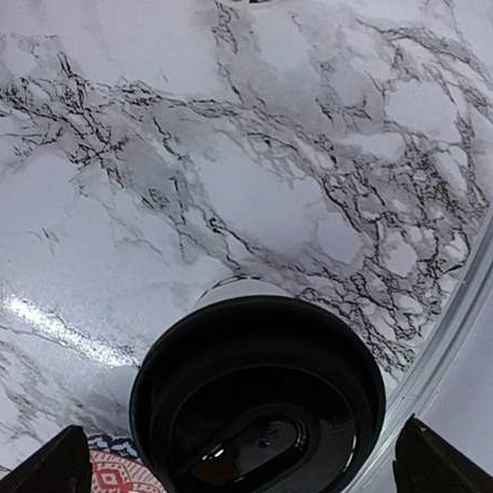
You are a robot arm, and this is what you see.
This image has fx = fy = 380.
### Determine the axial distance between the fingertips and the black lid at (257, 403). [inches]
About 0.5 in

